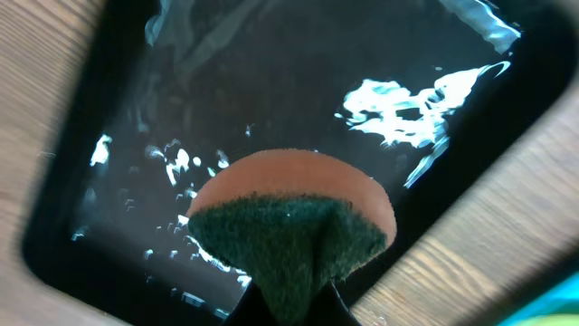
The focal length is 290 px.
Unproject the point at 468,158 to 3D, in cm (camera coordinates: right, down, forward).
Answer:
(9.1, -0.3, 14.8)

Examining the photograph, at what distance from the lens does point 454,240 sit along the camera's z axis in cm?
19.3

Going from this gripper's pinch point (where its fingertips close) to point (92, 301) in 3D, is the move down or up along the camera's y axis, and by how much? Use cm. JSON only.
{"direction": "down", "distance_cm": 5.5}

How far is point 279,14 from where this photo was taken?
146mm

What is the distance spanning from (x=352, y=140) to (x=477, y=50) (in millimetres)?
76

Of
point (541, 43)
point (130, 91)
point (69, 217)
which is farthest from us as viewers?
point (69, 217)

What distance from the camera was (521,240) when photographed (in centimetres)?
19.0

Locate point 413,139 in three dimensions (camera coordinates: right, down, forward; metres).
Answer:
(0.070, -0.014, 0.165)

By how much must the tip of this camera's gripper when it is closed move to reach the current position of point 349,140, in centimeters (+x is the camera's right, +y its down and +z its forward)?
(3.5, -4.7, 7.3)

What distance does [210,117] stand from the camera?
0.169 m

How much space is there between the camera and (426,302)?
0.703 ft

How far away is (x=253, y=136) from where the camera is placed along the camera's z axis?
171 millimetres

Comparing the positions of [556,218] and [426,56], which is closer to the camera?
[426,56]

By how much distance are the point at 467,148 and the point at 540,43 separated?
0.055 metres

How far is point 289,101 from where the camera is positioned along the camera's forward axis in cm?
16.2

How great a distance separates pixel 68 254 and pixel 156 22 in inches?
6.54

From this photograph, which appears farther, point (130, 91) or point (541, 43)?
point (130, 91)

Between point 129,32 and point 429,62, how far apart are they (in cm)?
15.7

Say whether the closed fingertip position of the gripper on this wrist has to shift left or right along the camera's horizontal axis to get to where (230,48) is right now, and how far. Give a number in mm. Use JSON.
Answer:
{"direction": "left", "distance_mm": 30}

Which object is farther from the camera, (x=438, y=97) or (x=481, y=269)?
(x=481, y=269)

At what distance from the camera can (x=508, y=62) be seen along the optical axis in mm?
145

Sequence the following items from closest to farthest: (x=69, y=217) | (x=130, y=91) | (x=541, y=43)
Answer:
1. (x=541, y=43)
2. (x=130, y=91)
3. (x=69, y=217)

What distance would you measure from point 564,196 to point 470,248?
61 mm

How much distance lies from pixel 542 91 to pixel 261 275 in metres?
0.143

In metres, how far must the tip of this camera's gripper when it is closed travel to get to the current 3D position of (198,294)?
0.158

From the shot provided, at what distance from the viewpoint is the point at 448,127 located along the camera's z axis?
161mm

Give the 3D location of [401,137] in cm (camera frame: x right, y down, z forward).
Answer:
(6.3, -1.5, 16.5)
